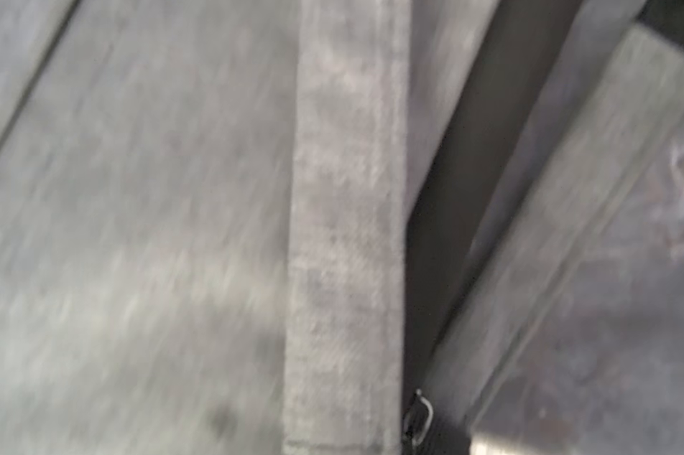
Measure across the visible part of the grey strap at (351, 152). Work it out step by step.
Physical span ≈ 1.9 cm
Edges: (294, 151), (405, 154)
Span in the image = √((405 - 294)² + (154 - 151)²) = 111 px
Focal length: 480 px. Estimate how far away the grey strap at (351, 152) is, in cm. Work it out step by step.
Distance = focal length · physical span / span in the image = 480 · 1.9 / 111 = 8.2 cm
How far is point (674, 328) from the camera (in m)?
0.113
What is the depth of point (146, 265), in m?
0.083
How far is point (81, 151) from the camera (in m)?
0.081
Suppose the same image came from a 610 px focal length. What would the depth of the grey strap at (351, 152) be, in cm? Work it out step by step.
Distance = focal length · physical span / span in the image = 610 · 1.9 / 111 = 10.4 cm
